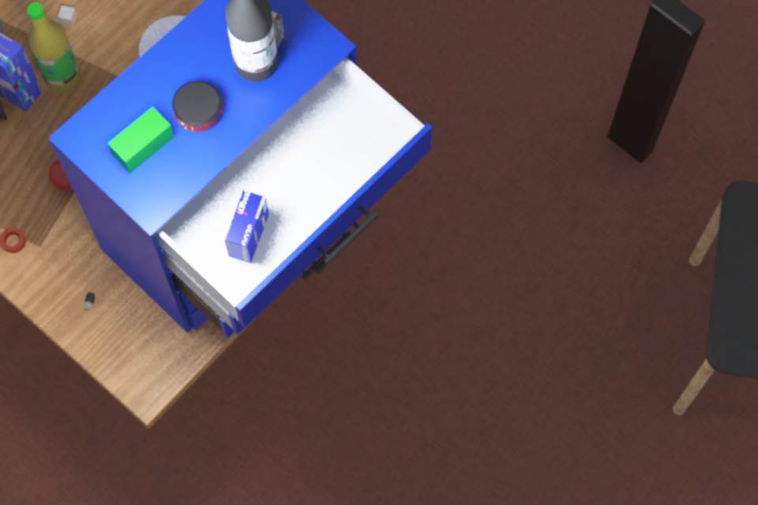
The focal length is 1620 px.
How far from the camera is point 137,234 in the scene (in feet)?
9.301

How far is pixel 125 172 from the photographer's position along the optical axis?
9.124 ft

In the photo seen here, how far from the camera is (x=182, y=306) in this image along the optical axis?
3166mm

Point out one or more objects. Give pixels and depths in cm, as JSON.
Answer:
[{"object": "box", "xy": [246, 226], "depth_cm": 277.2}, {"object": "bottle", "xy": [52, 51], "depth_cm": 327.8}]

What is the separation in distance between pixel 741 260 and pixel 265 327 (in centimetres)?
114.9

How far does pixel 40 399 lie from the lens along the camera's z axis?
3.867 m

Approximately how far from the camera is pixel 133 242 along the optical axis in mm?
2941

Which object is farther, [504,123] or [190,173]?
[504,123]

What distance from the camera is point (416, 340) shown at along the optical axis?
154.21 inches

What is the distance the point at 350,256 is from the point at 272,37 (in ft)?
4.321

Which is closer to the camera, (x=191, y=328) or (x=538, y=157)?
(x=191, y=328)

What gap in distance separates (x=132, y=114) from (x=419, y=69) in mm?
1464

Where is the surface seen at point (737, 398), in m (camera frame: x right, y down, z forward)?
(0.855, 0.347, 3.869)

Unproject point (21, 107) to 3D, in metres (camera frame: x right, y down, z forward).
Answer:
(-0.754, -0.306, 3.427)

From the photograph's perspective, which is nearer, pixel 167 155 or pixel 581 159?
pixel 167 155

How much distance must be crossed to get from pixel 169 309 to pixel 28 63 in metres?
0.592

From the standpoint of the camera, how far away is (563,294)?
3957 mm

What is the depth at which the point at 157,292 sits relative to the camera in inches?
124.76
